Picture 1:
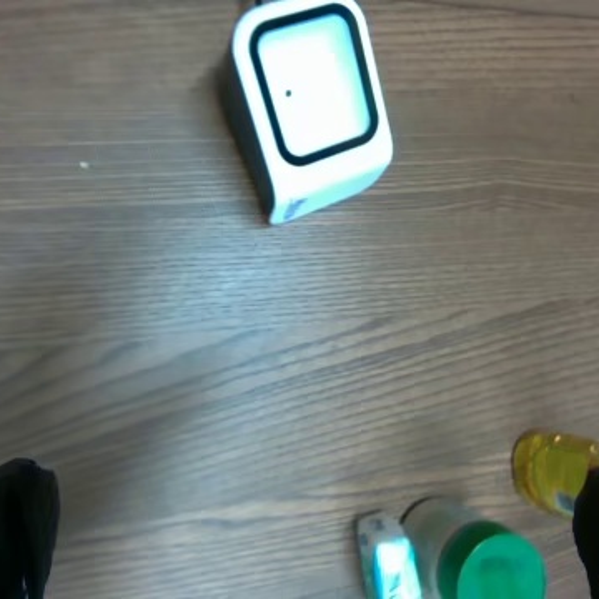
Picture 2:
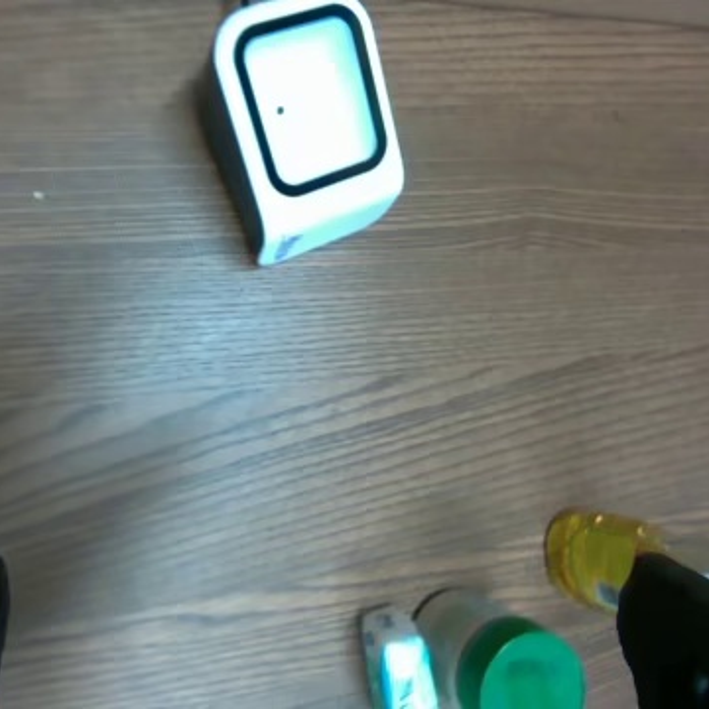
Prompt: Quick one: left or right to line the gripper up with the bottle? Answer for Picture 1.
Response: right

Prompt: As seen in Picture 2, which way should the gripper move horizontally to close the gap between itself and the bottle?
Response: right

